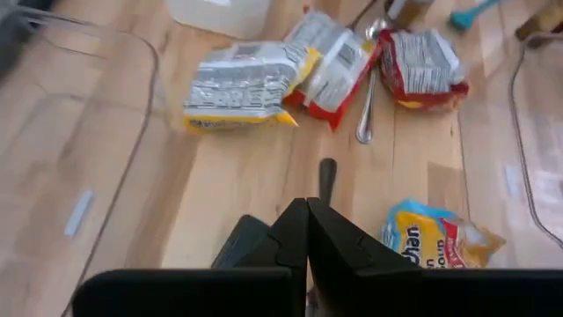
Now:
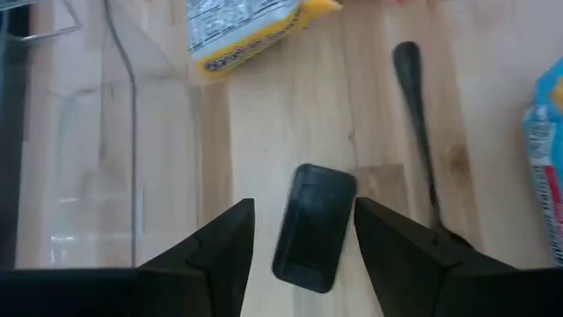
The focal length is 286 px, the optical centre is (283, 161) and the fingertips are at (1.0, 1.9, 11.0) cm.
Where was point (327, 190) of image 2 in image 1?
[256, 234]
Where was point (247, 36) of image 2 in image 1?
[232, 117]
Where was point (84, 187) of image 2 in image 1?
[30, 177]
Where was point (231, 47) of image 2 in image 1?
[218, 118]
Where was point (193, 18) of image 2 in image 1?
[196, 87]
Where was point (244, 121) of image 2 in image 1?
[204, 170]
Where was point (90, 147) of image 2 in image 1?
[53, 144]
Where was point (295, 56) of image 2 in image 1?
[256, 139]
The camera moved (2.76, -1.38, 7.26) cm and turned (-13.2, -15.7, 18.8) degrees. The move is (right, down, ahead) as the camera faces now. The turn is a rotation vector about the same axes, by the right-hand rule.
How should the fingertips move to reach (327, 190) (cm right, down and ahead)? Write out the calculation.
Same point in image 1: (256, 234)
Lens distortion: small
Without the rotation = (256, 234) rotated by (13.2, 15.7, -18.8) degrees = (348, 160)
Parallax in y = 160 − 190 = -30 px
Pixels from centre = 160 − 161 = -1 px
Depth = (focal length × move down − pixels from centre × move ahead) ÷ parallax = (286 × (-1.38) − (-1) × 7.26) ÷ (-30) = (-394.68 − (-7.26)) ÷ (-30) = -387.42 ÷ (-30) = 12.9 cm
Right of the camera = (x − centre x) × depth ÷ focal length = (327 − 283) × 12.9 ÷ 286 = 2.0 cm
Down from the camera = (y − centre y) × depth ÷ focal length = (190 − 161) × 12.9 ÷ 286 = 1.3 cm
From the fingertips = (right, down, depth) − fingertips = (2.0, 1.3, 12.9) − (1.0, 1.9, 11.0) = (1.0, -0.6, 1.9) cm
Between the fingers? no
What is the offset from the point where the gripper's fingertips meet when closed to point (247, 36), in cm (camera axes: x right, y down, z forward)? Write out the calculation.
Same point in image 1: (232, 117)
Lens distortion: small
Without the rotation = (232, 117) rotated by (13.2, 15.7, -18.8) degrees = (286, 55)
Parallax in x = 286 − 247 = 39 px
Pixels from centre = 286 − 283 = 3 px
Depth = (focal length × move right − pixels from centre × move ahead) ÷ parallax = (286 × 2.76 − 3 × 7.26) ÷ 39 = (789.36 − 21.78) ÷ 39 = 767.58 ÷ 39 = 19.7 cm
Right of the camera = (x − centre x) × depth ÷ focal length = (247 − 283) × 19.7 ÷ 286 = -2.5 cm
Down from the camera = (y − centre y) × depth ÷ focal length = (36 − 161) × 19.7 ÷ 286 = -8.6 cm
From the fingertips = (right, down, depth) − fingertips = (-2.5, -8.6, 19.7) − (1.0, 1.9, 11.0) = (-3.5, -10.5, 8.7) cm
Between the fingers? no
